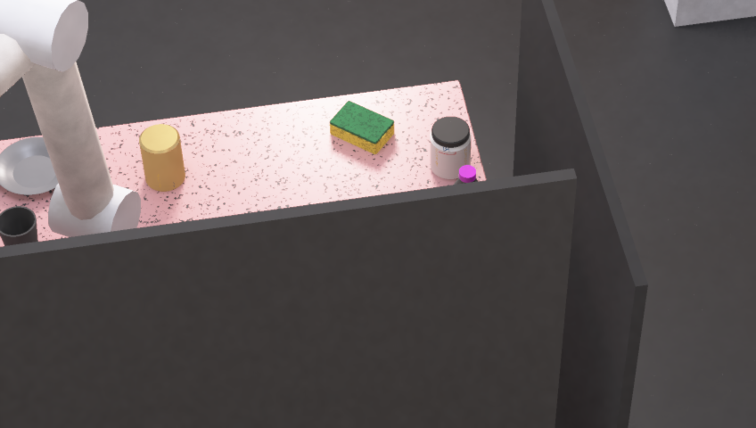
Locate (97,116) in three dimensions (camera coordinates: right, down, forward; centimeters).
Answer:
(-68.2, -23.7, 457.3)

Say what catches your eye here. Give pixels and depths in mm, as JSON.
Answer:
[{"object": "can", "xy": [162, 157], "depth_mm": 3378}, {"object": "plate", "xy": [27, 168], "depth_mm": 3492}]

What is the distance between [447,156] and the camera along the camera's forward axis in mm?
3405

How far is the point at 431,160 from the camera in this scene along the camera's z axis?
3451mm

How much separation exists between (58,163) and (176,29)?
1.792 meters

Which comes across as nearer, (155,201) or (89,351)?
(89,351)

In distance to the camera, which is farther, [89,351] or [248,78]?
[248,78]

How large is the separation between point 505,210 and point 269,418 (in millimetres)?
565

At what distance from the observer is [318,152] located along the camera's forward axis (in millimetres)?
3510

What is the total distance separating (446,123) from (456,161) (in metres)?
0.072

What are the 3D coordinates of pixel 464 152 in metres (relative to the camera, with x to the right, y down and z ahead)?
(0.156, -0.111, 3.409)

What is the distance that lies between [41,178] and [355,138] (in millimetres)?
585

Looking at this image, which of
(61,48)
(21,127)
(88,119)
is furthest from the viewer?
(21,127)

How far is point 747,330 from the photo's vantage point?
410.6 centimetres

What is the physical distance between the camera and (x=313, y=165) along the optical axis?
11.443 feet

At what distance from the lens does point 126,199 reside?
123.87 inches

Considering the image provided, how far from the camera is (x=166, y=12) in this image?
481.2 centimetres

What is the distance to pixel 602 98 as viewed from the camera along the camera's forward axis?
15.021 ft
